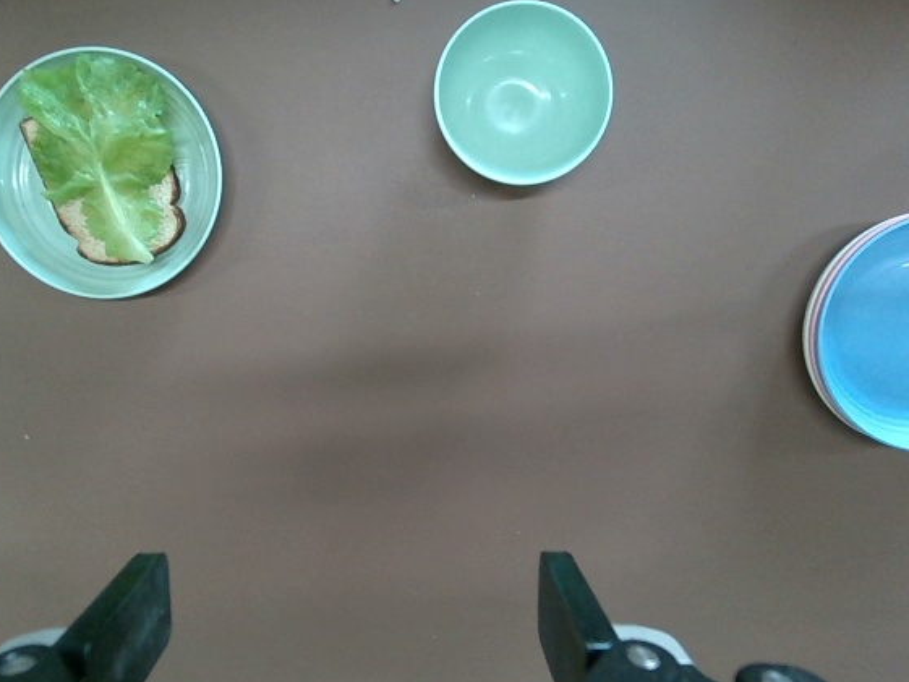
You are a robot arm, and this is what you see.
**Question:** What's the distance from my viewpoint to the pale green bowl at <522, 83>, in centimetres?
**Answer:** roughly 50.0 centimetres

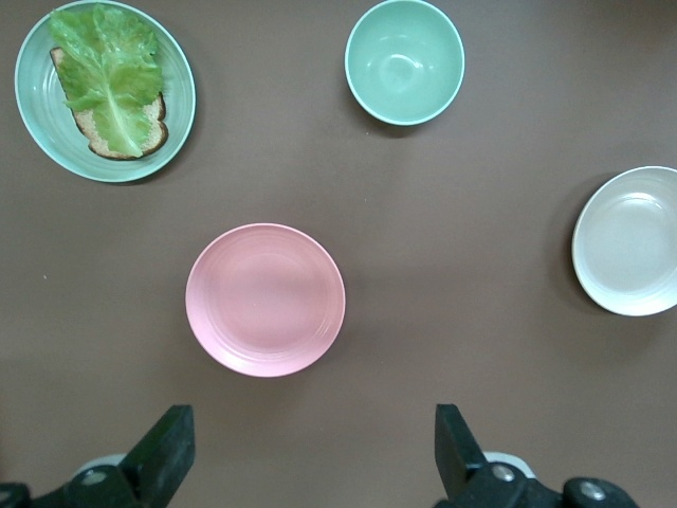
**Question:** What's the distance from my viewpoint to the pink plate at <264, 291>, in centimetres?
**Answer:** roughly 53.5 centimetres

